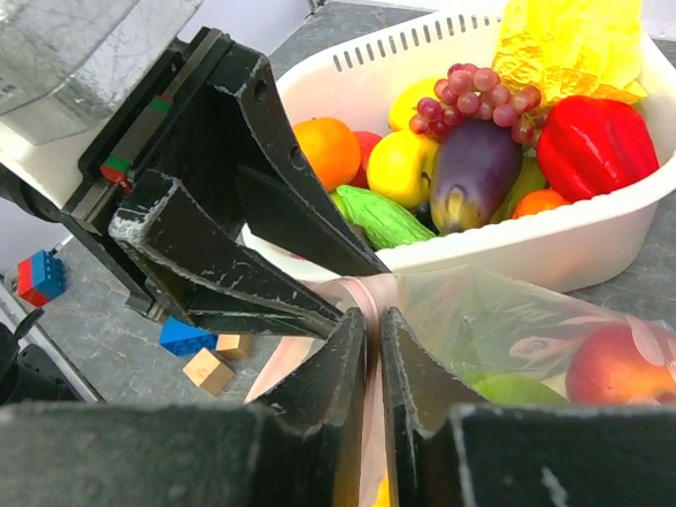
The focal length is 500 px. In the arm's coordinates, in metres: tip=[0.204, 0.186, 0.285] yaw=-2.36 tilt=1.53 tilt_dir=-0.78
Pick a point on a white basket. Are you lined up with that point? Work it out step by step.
White basket: pixel (565, 247)
Going straight down, the gripper lands at: (483, 500)
Gap right in the image ≈ 0.086 m
Gap up in the image ≈ 0.142 m
Image right, in the arm's axes = (cos(yaw), sin(yaw)) = (cos(-2.36), sin(-2.36)) = (-0.710, -0.704)
Image up, in the arm's axes = (-sin(yaw), cos(yaw)) = (0.704, -0.710)
Move = gap right × image right + gap up × image up = 0.086 × (-0.710, -0.704) + 0.142 × (0.704, -0.710) = (0.039, -0.161) m
New position = tip + move = (0.204, 0.186) + (0.039, -0.161) = (0.243, 0.025) m
Length of the move = √(0.039² + (-0.161)²) = 0.166 m
Lined up (within 0.02 m)? 0.166 ≥ 0.02, so no
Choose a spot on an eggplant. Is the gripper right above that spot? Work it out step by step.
Eggplant: pixel (479, 154)
Going straight down, the gripper lands at: (483, 500)
Gap right in the image ≈ 0.039 m
Gap up in the image ≈ 0.230 m
Image right, in the arm's axes = (cos(yaw), sin(yaw)) = (cos(-2.36), sin(-2.36)) = (-0.710, -0.704)
Image up, in the arm's axes = (-sin(yaw), cos(yaw)) = (0.704, -0.710)
Move = gap right × image right + gap up × image up = 0.039 × (-0.710, -0.704) + 0.230 × (0.704, -0.710) = (0.134, -0.191) m
New position = tip + move = (0.204, 0.186) + (0.134, -0.191) = (0.338, -0.005) m
Length of the move = √(0.134² + (-0.191)²) = 0.233 m
Lined up (within 0.02 m)? 0.233 ≥ 0.02, so no
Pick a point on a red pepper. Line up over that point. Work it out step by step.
Red pepper: pixel (594, 148)
Going straight down, the gripper lands at: (483, 500)
Gap right in the image ≈ 0.116 m
Gap up in the image ≈ 0.189 m
Image right, in the arm's axes = (cos(yaw), sin(yaw)) = (cos(-2.36), sin(-2.36)) = (-0.710, -0.704)
Image up, in the arm's axes = (-sin(yaw), cos(yaw)) = (0.704, -0.710)
Move = gap right × image right + gap up × image up = 0.116 × (-0.710, -0.704) + 0.189 × (0.704, -0.710) = (0.051, -0.216) m
New position = tip + move = (0.204, 0.186) + (0.051, -0.216) = (0.255, -0.030) m
Length of the move = √(0.051² + (-0.216)²) = 0.222 m
Lined up already (within 0.02 m)? 0.222 ≥ 0.02, so no
